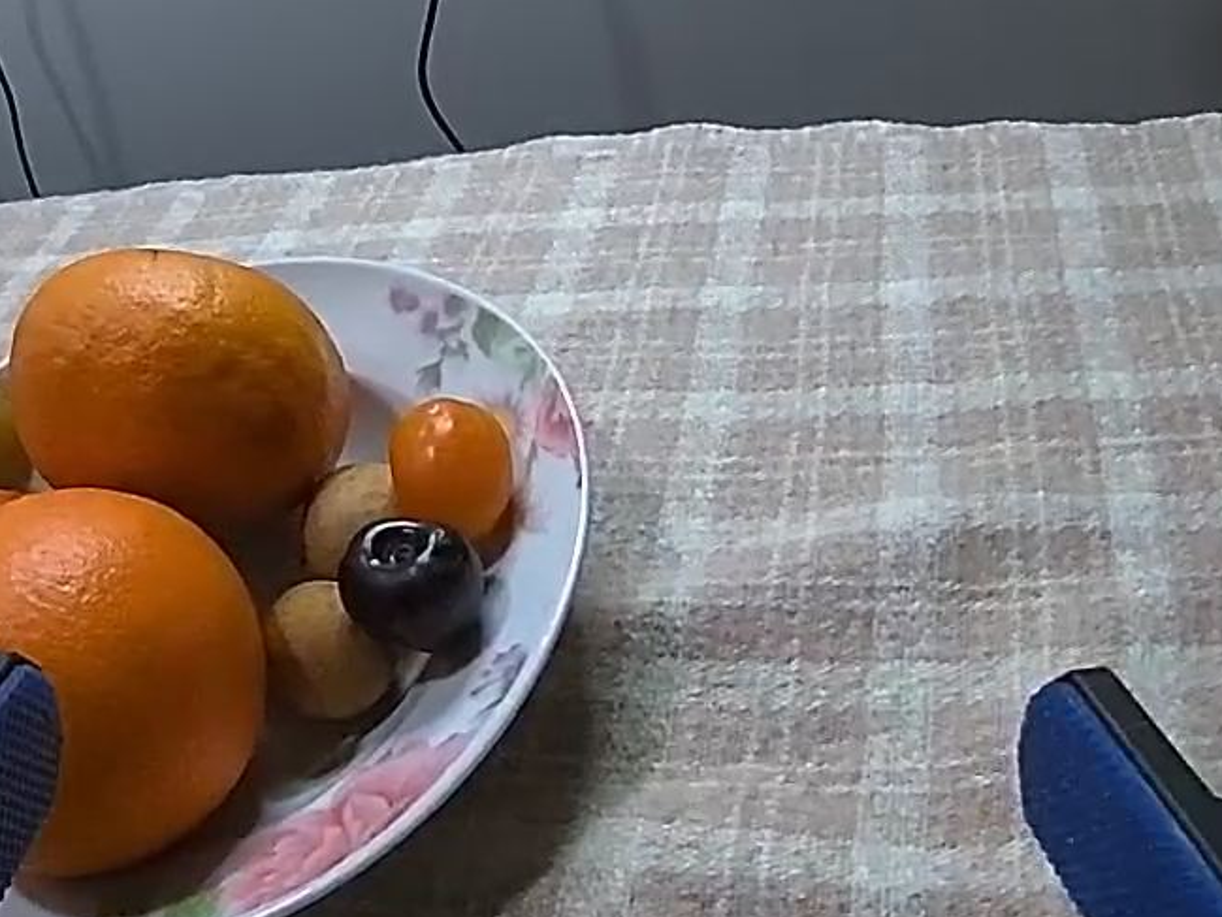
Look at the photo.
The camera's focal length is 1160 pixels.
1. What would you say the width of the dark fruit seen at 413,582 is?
2.5 centimeters
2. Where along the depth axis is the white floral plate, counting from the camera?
18.1 centimeters
